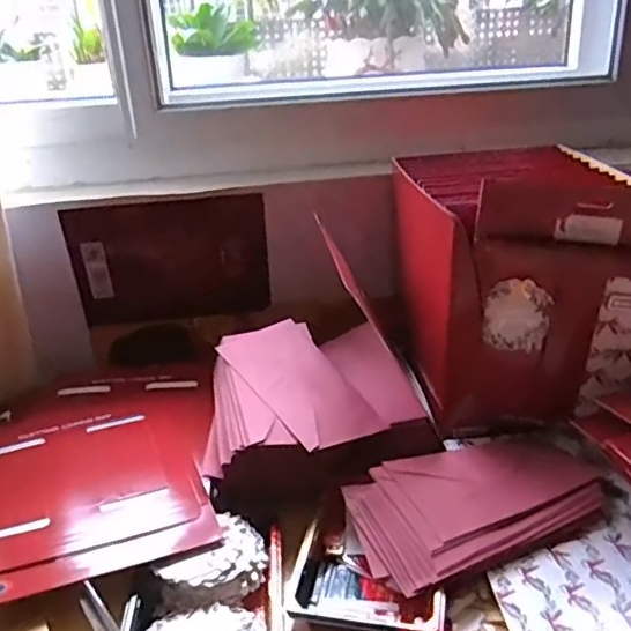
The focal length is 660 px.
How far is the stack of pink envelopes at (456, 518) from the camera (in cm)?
56.1
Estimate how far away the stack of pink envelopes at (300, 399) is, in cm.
64.8
